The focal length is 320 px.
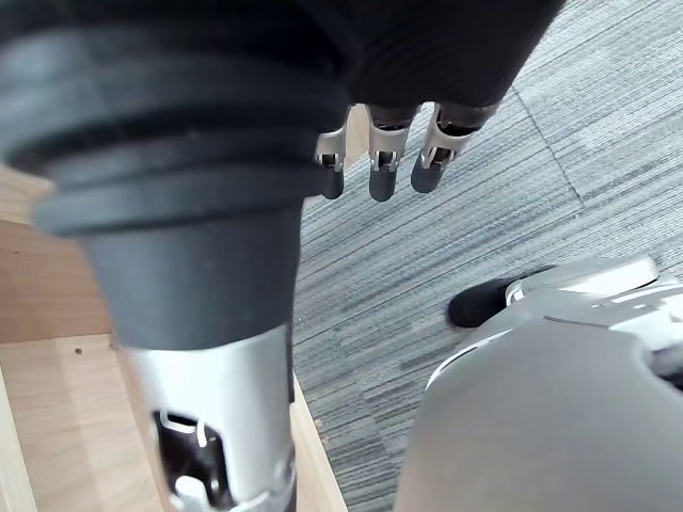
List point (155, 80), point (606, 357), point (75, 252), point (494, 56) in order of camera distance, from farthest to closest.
point (75, 252) > point (606, 357) > point (494, 56) > point (155, 80)

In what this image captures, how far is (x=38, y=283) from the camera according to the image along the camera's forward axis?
0.396 meters

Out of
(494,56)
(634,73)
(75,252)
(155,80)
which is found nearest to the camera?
(155,80)

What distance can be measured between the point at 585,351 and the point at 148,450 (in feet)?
2.339

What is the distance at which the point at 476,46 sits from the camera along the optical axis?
0.212ft

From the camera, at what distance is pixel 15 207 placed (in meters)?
0.296

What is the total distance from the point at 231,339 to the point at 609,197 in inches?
24.50

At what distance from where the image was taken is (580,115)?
0.504m

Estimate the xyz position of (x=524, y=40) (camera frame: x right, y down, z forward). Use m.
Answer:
(0.040, -0.048, 0.066)

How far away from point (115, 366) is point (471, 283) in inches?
26.39

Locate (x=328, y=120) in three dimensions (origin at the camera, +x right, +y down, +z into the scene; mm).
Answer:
(-1, -29, 62)

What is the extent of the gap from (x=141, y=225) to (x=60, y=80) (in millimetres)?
22

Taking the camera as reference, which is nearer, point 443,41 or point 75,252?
point 443,41

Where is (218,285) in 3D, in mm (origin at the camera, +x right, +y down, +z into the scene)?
(-21, 3, 57)

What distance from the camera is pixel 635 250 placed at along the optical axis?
468 millimetres

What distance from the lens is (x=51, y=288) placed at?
417 mm

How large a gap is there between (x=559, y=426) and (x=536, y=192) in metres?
0.535

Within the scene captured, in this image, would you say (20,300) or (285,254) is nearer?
(285,254)

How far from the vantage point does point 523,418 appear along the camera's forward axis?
0.308 feet

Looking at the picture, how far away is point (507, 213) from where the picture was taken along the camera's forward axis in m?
0.529

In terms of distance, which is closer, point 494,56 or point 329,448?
point 494,56

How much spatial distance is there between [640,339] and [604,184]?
1.680 ft

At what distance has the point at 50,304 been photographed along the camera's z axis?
444 mm
